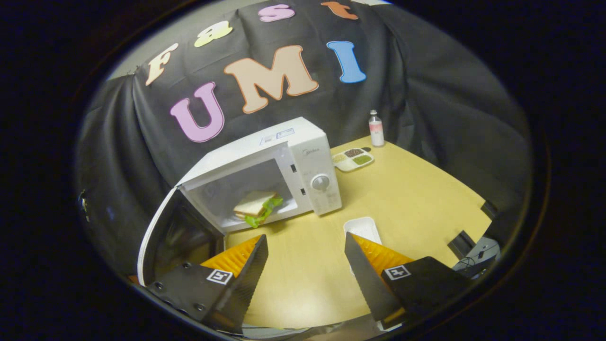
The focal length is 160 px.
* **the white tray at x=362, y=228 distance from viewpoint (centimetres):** 31.7
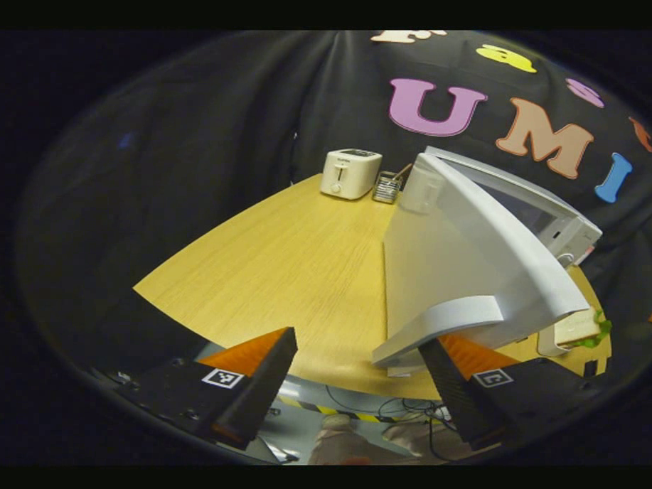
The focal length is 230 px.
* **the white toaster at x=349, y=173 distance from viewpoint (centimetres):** 58.0
